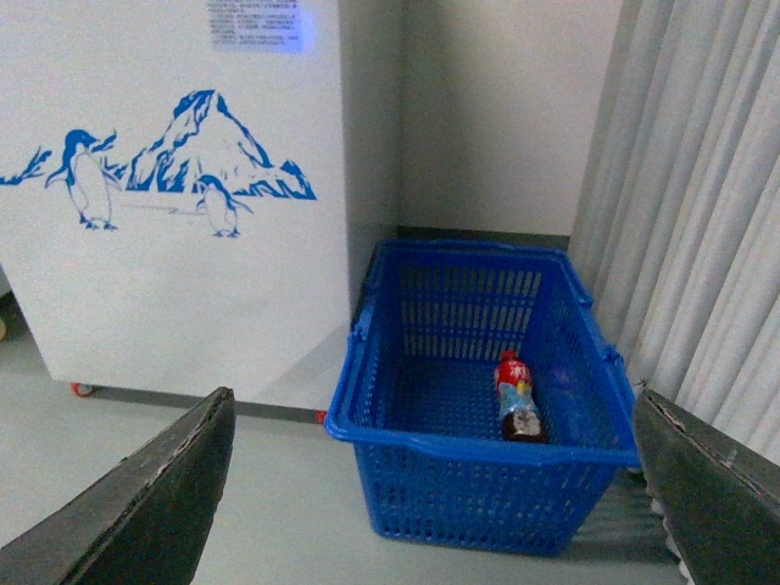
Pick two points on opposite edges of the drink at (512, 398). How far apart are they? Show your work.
Actual size: about 5.5 cm
Edge pixels: (499, 402), (532, 394)
Size in pixels = sqrt((532 - 499)^2 + (402 - 394)^2) = 34 px
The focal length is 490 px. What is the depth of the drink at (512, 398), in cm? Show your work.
Distance = focal length * actual size / size in pixels = 490 * 5.5 / 34 = 79.3 cm
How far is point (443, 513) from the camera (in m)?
0.613
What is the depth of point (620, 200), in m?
0.805
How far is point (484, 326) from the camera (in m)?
0.911
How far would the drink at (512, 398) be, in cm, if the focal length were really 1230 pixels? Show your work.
Distance = focal length * actual size / size in pixels = 1230 * 5.5 / 34 = 199.0 cm
